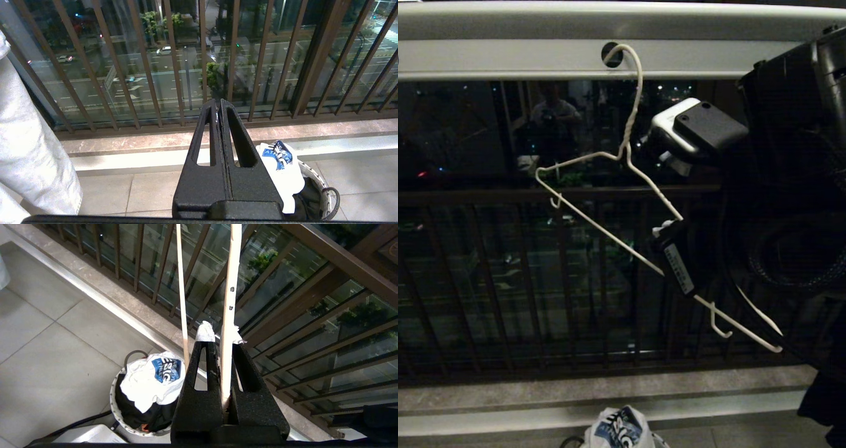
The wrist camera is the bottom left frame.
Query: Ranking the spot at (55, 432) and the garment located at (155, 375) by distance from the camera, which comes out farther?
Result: the spot at (55, 432)
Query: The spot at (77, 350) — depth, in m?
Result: ~1.274 m
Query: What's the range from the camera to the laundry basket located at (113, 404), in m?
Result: ~0.918 m
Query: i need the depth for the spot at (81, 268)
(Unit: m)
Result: ~1.197 m
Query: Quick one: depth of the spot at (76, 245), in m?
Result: ~1.186 m
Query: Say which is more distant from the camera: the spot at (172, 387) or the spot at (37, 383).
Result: the spot at (37, 383)
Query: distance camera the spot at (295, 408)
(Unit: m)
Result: ~1.213 m
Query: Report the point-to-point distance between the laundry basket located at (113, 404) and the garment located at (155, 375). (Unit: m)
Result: ~0.245 m
